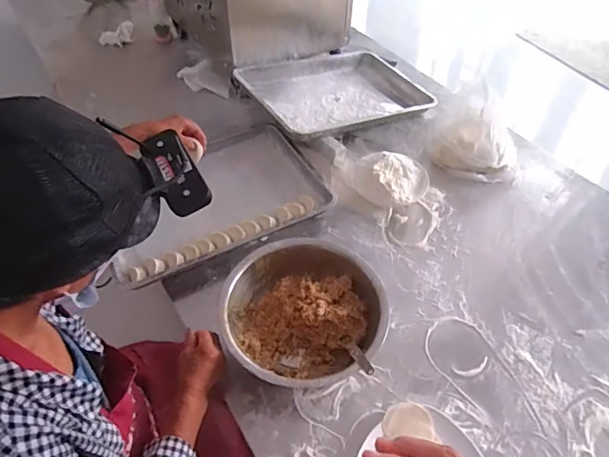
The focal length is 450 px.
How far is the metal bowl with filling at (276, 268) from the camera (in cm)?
79.7
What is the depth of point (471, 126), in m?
1.028
